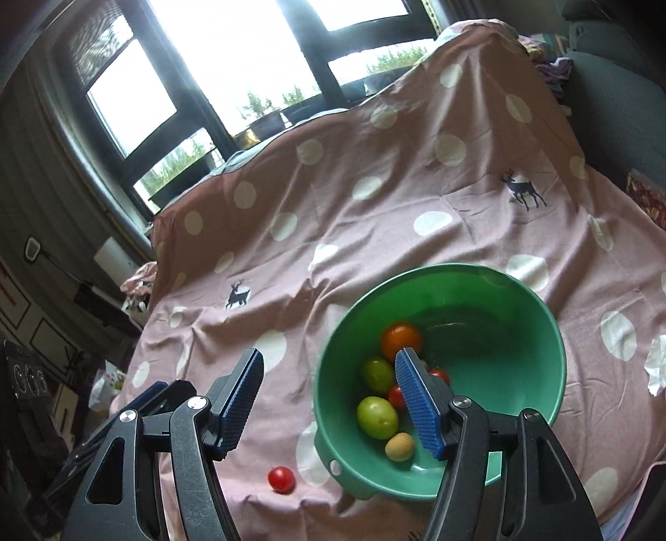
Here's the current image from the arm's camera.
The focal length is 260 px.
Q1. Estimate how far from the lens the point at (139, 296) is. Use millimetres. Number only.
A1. 712

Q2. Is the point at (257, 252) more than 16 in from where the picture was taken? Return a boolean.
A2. True

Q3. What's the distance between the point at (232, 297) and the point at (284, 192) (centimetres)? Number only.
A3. 27.6

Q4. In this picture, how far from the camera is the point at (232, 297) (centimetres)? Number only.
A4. 50.6

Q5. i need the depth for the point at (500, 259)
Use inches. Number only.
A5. 11.6

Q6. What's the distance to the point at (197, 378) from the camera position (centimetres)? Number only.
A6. 37.9

